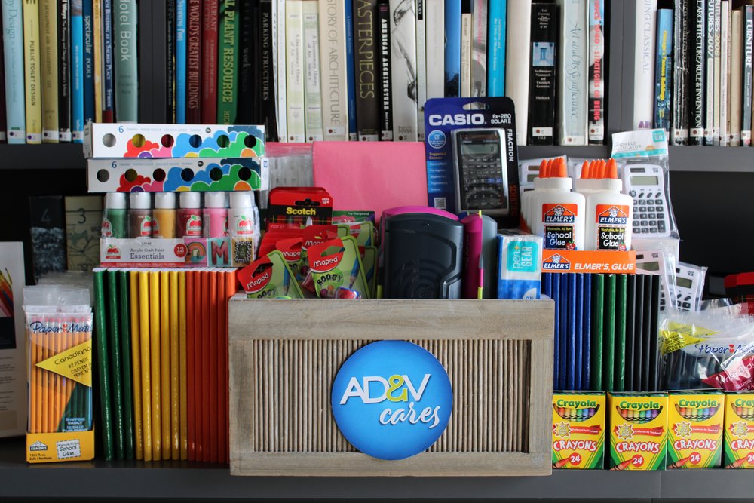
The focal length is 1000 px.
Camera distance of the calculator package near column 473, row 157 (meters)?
1.64 m

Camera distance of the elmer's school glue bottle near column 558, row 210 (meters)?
1.49 m

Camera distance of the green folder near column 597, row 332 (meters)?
1.48 m

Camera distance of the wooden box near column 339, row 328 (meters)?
1.40 m

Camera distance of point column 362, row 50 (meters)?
1.67 m

